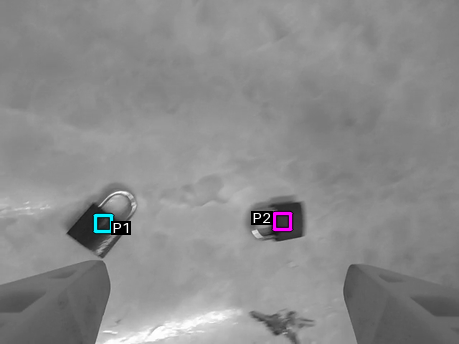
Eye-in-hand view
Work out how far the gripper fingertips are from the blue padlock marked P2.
19.4 cm

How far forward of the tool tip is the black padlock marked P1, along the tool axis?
9.9 cm

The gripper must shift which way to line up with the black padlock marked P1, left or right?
left

